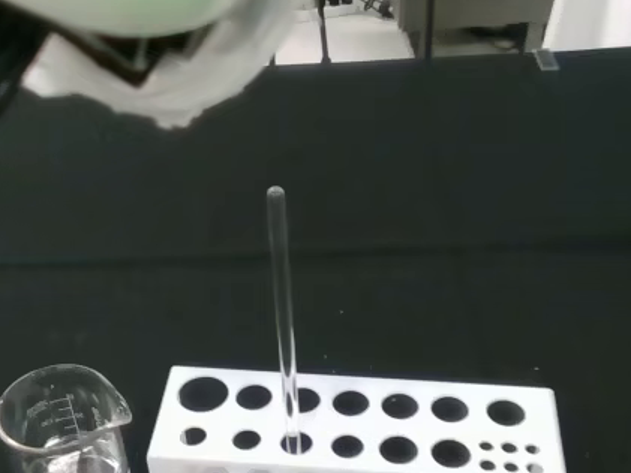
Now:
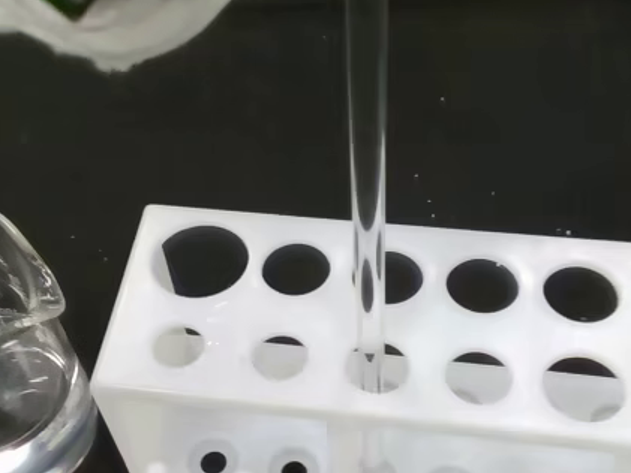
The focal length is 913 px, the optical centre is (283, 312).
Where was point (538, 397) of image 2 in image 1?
[376, 454]
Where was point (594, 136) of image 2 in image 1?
[432, 334]
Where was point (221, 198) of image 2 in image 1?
hidden
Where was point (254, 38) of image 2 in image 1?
[224, 276]
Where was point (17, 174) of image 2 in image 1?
[77, 359]
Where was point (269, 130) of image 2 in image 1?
[235, 331]
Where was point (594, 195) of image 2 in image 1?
[431, 367]
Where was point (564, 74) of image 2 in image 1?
[415, 297]
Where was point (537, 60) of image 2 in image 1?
[399, 289]
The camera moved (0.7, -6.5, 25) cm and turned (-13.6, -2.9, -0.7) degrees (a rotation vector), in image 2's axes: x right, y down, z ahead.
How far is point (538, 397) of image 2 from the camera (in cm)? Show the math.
Same point in image 1: (376, 454)
Lens distortion: small
With the camera's turn undone = (376, 454) rotated by (13.6, 2.9, 0.7) degrees = (422, 238)
Shift in y = 238 - 397 = -159 px
Pixels from centre = 238 - 312 = -74 px
Depth = (focal length * move down - pixels from centre * move ahead) / shift = (913 * (-6.5) - (-74) * 25) / (-159) = (-5934.5 - (-1850)) / (-159) = -4084.5 / (-159) = 25.7 cm
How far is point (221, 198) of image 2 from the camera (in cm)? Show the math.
Same point in image 1: hidden, so can't triangulate
Estimated depth: about 41.6 cm
